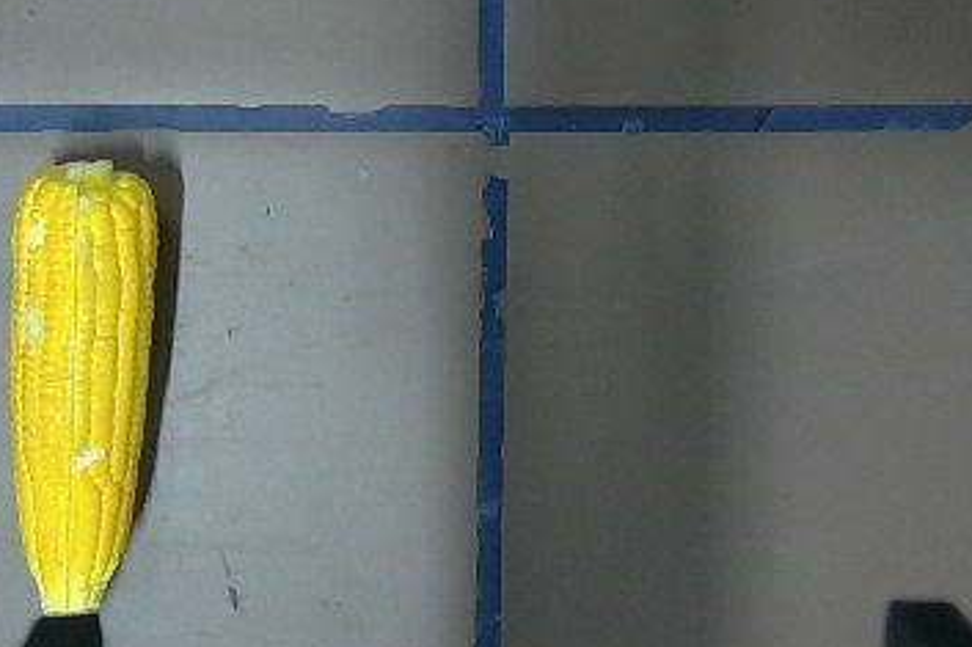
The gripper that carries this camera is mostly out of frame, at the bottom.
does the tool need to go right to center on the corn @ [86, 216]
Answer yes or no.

No

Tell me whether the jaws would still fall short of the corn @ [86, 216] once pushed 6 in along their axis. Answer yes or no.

Yes

